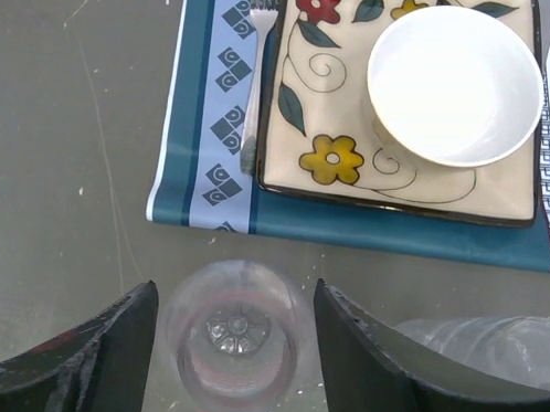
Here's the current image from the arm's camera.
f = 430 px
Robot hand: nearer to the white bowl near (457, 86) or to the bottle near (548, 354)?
The bottle.
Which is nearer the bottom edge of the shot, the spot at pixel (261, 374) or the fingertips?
The spot at pixel (261, 374).
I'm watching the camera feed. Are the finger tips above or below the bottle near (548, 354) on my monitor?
Above.
